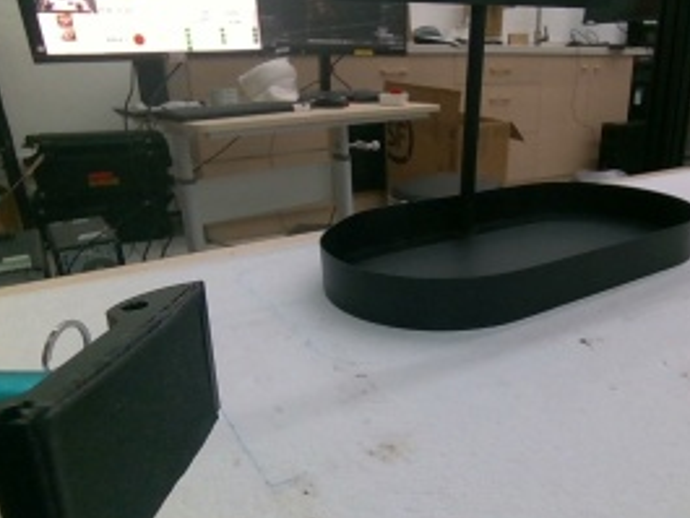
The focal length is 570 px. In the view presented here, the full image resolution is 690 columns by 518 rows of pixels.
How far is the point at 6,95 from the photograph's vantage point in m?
2.627

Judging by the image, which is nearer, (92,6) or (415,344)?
(415,344)

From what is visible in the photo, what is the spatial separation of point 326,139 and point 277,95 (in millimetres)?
514

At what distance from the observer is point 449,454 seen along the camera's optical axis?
7.97 inches

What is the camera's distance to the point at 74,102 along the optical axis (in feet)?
8.923

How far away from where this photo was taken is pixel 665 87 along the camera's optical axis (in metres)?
1.735

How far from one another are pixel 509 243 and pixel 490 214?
0.146ft

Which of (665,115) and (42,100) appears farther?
(42,100)

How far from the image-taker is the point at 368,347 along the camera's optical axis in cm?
28.5

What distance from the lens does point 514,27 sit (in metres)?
2.956

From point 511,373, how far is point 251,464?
0.392 ft

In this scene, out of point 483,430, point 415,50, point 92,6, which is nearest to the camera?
point 483,430

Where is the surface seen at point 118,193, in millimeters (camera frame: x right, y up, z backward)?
(-944, 274, -2565)

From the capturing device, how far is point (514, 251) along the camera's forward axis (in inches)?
16.13

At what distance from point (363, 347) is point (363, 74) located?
7.965 feet

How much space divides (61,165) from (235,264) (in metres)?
2.329

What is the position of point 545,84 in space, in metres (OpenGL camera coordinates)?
(1.109, 0.966, -3.020)

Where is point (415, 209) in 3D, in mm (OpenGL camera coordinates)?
(55, 38, -434)

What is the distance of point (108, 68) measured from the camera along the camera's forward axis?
2.728 m

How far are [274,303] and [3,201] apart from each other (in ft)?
7.363

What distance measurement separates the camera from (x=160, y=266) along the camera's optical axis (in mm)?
434

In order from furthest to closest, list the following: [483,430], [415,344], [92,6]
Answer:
[92,6]
[415,344]
[483,430]

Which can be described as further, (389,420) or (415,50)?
(415,50)
